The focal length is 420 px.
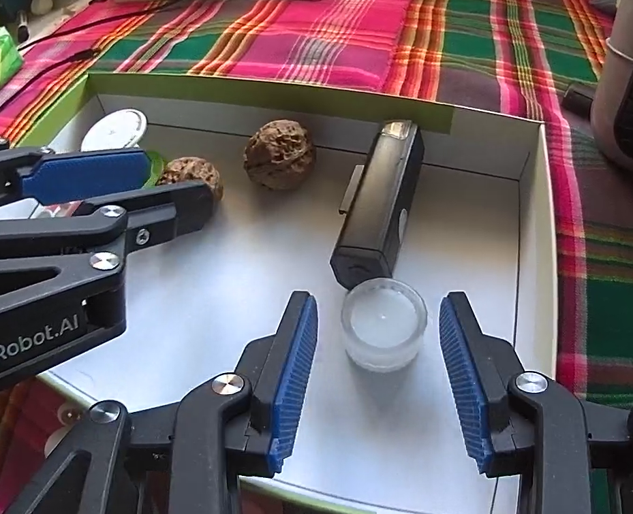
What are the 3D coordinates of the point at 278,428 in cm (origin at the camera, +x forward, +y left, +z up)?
(7.7, 0.8, -3.3)

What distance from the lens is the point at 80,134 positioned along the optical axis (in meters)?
0.208

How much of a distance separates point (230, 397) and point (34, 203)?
0.181m

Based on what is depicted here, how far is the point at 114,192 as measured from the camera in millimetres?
157

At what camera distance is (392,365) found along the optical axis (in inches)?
5.06

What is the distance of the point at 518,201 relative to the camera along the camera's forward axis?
0.535 ft

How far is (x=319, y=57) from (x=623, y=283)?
20.9cm

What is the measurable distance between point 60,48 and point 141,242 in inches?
13.17

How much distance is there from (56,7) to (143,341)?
0.511 meters

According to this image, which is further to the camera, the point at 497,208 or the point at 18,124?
the point at 18,124

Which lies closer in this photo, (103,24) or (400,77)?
(400,77)

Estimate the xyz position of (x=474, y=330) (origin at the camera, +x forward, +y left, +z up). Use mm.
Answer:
(95, -37, -19)

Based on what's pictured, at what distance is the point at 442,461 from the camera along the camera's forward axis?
0.115m

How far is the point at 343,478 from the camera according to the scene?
0.117 meters

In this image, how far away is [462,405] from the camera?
8.8 cm

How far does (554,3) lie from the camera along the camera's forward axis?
286 mm

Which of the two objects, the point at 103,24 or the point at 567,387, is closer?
the point at 567,387
